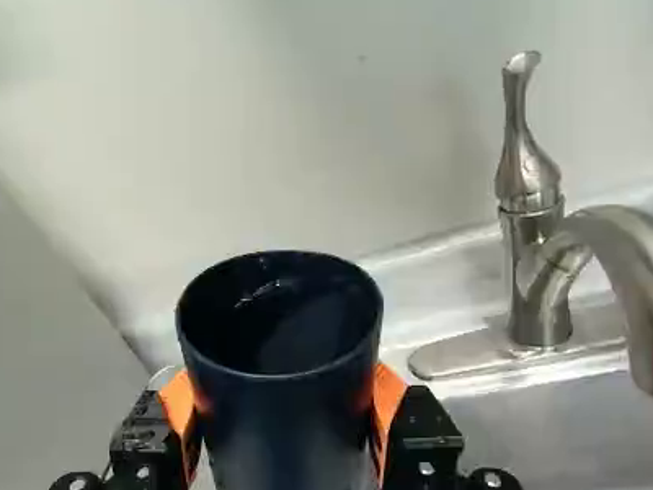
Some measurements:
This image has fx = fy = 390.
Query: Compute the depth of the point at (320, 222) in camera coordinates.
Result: ~47.4 cm
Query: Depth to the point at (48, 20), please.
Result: ~37.9 cm
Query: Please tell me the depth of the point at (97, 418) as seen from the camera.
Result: ~40.0 cm
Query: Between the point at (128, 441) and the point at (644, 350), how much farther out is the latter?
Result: ~6.3 cm
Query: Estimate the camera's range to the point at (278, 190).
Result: ~45.6 cm
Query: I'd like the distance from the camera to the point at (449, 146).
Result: ~44.0 cm
